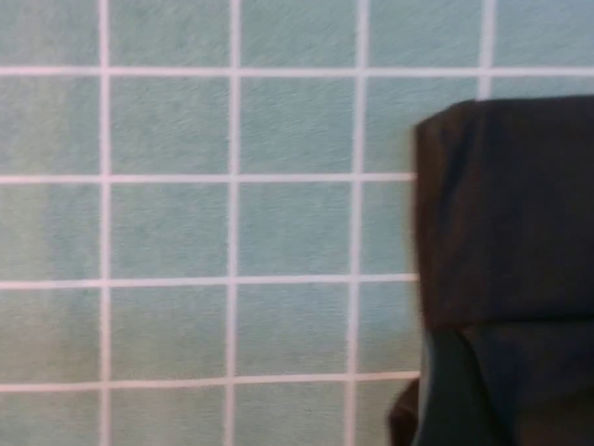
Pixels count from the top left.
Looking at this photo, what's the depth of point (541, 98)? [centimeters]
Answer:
Roughly 23.4 centimeters from the viewpoint.
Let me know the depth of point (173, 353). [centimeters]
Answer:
Somewhere near 23.9 centimeters.
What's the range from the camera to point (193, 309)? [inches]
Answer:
I'd say 9.4 inches.
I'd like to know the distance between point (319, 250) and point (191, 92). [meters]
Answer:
About 0.079 meters apart.
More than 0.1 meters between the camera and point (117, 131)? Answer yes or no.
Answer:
yes
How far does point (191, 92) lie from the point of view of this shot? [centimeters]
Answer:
Its depth is about 23.1 centimeters.
